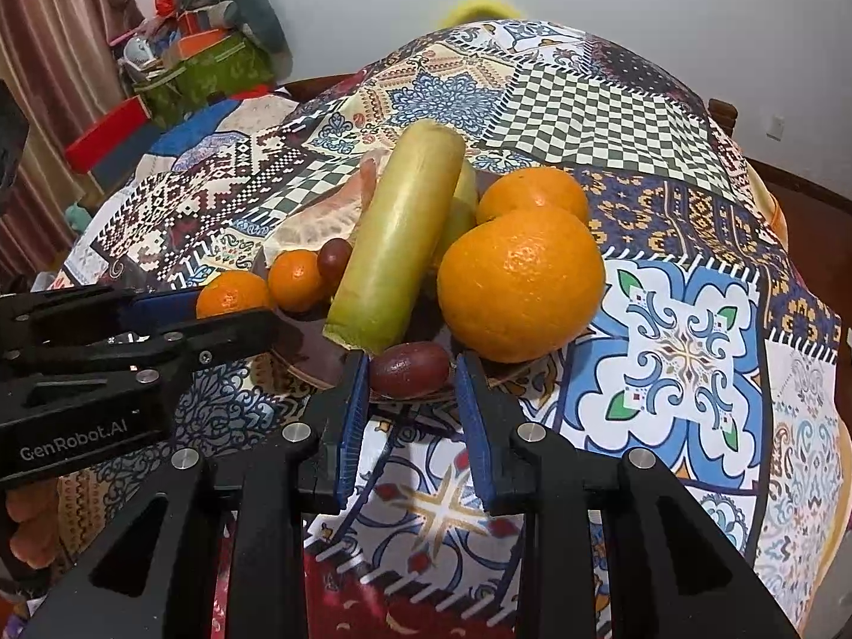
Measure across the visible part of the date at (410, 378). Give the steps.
Physical span ≈ 1.9 cm
Edge pixels: (410, 343), (410, 400)
Apparent span = 400 − 343 = 57 px
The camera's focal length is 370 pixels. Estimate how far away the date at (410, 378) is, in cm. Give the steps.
Distance from the camera = focal length × physical span / apparent span = 370 × 1.9 / 57 = 12.3 cm
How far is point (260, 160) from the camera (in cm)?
31.6
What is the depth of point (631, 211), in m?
0.235
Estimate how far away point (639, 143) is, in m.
0.313
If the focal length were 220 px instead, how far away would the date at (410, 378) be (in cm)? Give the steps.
Distance from the camera = focal length × physical span / apparent span = 220 × 1.9 / 57 = 7.3 cm
